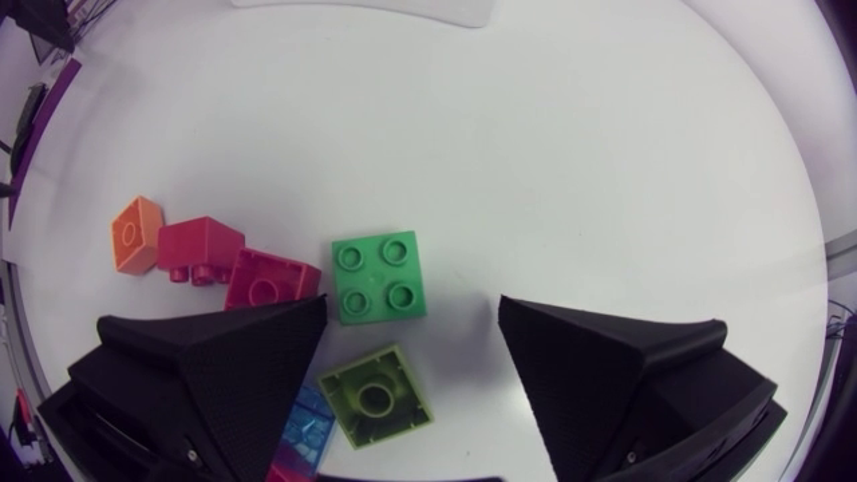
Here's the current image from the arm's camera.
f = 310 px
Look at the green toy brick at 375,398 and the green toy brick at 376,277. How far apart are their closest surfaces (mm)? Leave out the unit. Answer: 9
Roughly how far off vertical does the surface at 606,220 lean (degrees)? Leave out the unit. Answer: 90
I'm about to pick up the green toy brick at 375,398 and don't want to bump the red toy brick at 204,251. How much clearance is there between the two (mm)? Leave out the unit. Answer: 56
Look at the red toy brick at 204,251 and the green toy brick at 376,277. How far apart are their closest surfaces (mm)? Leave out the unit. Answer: 46
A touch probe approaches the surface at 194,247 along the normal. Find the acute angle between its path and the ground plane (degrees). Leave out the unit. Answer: 89
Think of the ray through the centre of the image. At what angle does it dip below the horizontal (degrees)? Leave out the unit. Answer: 77
